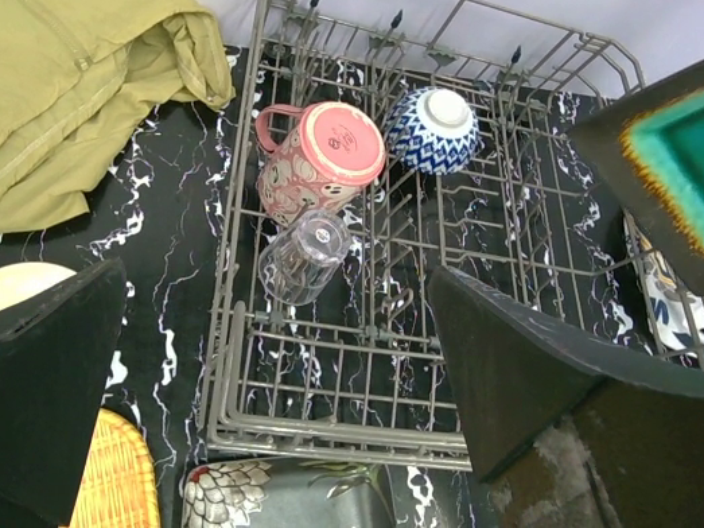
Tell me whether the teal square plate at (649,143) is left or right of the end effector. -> Right.
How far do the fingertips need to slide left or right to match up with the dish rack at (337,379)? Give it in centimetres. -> 5.2 cm right.
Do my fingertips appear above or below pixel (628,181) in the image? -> Below.
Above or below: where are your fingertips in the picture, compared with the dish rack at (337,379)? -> Above.
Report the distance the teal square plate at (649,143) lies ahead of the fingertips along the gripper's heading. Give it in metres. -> 0.170 m.
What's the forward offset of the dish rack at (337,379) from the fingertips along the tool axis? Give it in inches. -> 5.3 in.
